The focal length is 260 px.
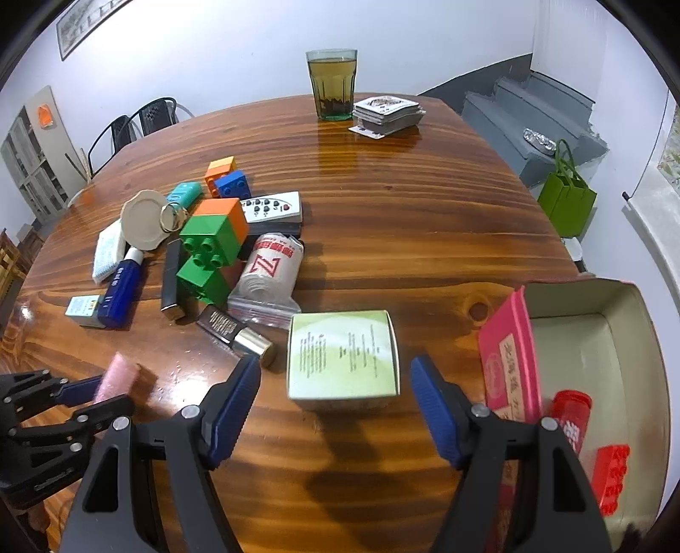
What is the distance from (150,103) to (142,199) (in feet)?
6.949

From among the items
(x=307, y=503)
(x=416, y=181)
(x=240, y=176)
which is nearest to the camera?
(x=307, y=503)

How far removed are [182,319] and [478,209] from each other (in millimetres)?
305

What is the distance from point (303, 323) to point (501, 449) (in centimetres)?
10.4

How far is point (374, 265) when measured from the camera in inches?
8.06

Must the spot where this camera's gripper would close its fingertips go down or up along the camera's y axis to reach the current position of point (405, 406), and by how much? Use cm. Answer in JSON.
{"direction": "down", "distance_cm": 3.3}

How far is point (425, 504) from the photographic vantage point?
0.107 m

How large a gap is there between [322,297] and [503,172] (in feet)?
1.069

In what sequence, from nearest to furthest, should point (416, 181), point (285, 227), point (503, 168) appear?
point (285, 227) < point (416, 181) < point (503, 168)

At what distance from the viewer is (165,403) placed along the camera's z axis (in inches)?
5.78

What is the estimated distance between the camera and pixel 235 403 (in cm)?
8.5

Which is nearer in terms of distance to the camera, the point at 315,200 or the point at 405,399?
the point at 405,399

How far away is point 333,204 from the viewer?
0.250 metres

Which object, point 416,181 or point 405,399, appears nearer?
point 405,399

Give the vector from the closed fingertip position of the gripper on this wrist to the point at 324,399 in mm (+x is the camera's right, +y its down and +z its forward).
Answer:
(-6, 12, -20)

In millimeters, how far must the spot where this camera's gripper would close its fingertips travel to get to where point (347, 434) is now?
48

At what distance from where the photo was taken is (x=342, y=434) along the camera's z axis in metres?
0.137

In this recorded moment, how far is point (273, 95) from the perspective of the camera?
4.624 ft

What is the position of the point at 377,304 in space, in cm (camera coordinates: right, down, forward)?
(3.0, 0.9, 18.5)

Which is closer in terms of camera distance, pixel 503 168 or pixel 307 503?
pixel 307 503

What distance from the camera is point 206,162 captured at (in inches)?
13.33

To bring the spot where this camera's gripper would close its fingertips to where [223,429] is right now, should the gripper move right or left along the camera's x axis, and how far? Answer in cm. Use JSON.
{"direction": "left", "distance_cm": 3.8}

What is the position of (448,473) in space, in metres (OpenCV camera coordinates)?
(0.068, 0.109, 0.117)

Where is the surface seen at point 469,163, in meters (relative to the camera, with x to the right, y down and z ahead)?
(0.188, -0.180, 0.300)

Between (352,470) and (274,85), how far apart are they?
1988 millimetres

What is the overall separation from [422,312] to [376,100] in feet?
1.165

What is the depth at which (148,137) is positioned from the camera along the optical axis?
52.5cm
